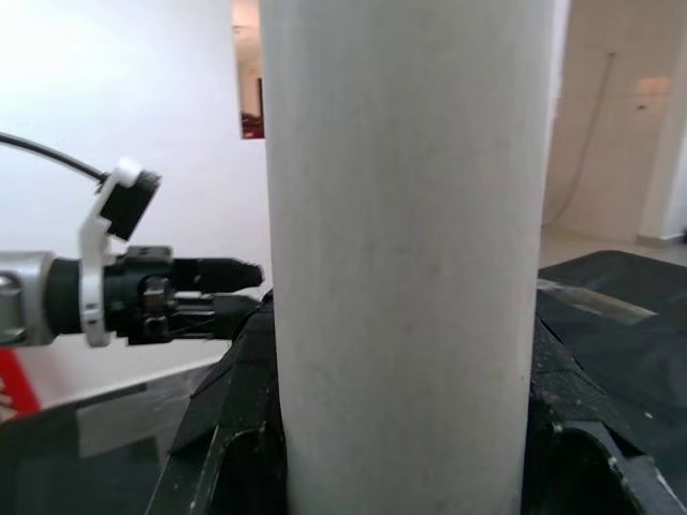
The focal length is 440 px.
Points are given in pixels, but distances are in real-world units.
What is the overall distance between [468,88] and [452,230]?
17mm

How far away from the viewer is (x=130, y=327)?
258mm

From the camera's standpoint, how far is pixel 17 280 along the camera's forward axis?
0.233 metres

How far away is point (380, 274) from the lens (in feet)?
0.172

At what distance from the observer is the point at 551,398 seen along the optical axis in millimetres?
61

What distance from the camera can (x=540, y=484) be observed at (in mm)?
61

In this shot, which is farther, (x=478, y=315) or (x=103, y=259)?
(x=103, y=259)

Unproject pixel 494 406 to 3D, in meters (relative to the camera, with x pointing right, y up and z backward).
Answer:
(0.020, -0.020, -0.055)

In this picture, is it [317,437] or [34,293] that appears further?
[34,293]

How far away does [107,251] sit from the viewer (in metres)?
0.262

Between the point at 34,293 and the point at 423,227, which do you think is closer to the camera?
the point at 423,227

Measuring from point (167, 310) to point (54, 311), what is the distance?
59 millimetres

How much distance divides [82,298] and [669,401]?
0.402m

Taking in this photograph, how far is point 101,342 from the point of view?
0.255 metres

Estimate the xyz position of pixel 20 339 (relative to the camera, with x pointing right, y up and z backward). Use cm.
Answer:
(-17.3, -4.8, -23.5)

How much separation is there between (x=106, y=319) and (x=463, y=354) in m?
0.253

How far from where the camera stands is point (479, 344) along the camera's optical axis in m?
0.053

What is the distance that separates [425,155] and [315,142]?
0.014 metres

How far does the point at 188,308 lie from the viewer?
269 millimetres

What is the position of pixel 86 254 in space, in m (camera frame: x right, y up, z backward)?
(-0.149, -0.002, -0.254)
